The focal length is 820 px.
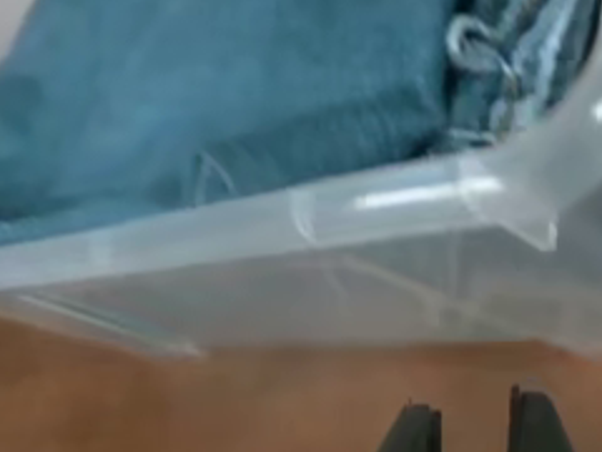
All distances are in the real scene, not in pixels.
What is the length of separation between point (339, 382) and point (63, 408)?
217 millimetres

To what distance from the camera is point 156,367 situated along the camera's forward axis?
444mm

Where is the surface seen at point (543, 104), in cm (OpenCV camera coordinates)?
(6.2, -3.1, 20.0)

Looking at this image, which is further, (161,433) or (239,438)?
(161,433)

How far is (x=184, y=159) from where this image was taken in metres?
0.266

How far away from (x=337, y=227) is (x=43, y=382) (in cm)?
40.5

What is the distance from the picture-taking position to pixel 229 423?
38.0 centimetres

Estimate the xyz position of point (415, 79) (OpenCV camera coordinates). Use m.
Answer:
(0.029, -0.037, 0.201)

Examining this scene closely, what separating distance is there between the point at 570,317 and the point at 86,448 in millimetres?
306

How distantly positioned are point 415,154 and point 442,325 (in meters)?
0.093

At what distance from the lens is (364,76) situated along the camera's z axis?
8.35 inches

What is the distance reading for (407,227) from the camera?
151 mm

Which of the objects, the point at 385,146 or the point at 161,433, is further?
the point at 161,433

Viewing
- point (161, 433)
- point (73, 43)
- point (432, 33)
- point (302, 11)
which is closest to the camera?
point (432, 33)

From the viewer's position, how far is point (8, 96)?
0.376 meters

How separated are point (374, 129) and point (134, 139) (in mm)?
114

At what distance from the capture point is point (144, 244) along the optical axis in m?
0.215

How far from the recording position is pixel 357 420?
32.3cm

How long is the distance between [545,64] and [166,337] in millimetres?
263

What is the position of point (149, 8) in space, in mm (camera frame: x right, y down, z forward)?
(-57, -84, 322)

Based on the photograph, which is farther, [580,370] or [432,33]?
[580,370]

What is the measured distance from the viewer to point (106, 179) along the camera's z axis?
299 millimetres

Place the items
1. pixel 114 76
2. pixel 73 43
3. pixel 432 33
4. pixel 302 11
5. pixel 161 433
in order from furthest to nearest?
pixel 161 433, pixel 73 43, pixel 114 76, pixel 302 11, pixel 432 33
